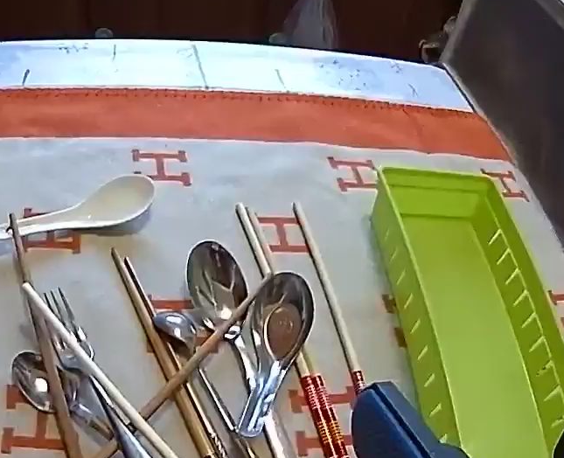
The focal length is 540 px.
**How far away does pixel (170, 78) sit from the point where this was shot? (Unit: inches) Just the number.**
21.2

**Please tell me the depth of pixel (410, 269) as seen from the camera. (Unit: inches) Just the number.**
14.6

**What distance separates pixel (302, 294) from the camera? (Unit: inches) Just the number.**
14.2

**What depth would a depth sensor at the camera report for pixel (66, 260)? (Unit: inches) Just the number.**
14.1

